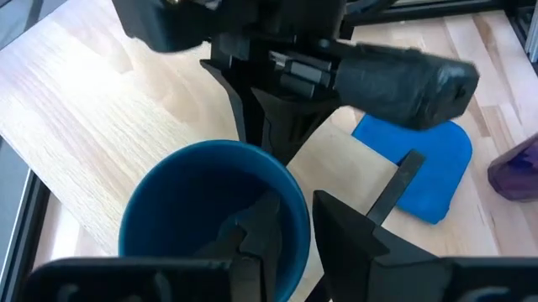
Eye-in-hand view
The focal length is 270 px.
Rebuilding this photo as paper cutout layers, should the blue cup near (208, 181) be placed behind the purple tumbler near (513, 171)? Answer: no
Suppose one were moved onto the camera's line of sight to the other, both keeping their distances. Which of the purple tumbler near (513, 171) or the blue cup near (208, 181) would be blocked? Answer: the purple tumbler
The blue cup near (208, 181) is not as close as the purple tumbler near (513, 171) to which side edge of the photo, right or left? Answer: right
